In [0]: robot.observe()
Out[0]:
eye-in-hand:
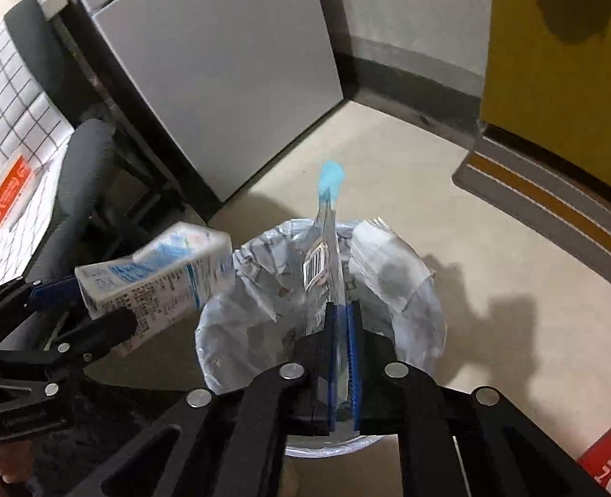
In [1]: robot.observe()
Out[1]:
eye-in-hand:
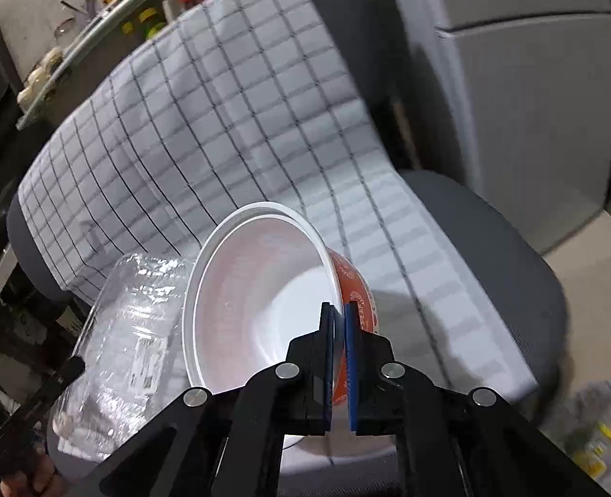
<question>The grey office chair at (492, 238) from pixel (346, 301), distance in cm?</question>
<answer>18.9</answer>
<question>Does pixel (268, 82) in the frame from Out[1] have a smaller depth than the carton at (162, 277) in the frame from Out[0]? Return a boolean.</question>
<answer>false</answer>
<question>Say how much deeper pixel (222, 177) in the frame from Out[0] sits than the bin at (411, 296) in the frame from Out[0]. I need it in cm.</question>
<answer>44.0</answer>
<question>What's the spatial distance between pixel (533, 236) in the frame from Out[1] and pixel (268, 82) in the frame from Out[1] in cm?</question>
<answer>66.1</answer>
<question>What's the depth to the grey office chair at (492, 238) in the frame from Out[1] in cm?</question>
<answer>22.9</answer>
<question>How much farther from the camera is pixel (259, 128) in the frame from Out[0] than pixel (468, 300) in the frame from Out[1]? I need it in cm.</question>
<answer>51.3</answer>
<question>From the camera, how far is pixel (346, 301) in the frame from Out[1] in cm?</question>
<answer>12.1</answer>
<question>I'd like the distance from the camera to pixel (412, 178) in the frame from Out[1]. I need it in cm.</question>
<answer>35.2</answer>
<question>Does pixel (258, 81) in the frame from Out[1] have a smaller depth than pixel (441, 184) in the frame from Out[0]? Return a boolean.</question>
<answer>true</answer>
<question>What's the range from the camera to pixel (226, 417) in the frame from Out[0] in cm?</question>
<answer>6.9</answer>
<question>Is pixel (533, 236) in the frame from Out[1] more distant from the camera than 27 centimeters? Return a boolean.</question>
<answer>true</answer>
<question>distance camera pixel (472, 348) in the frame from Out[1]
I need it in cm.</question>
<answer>17.6</answer>
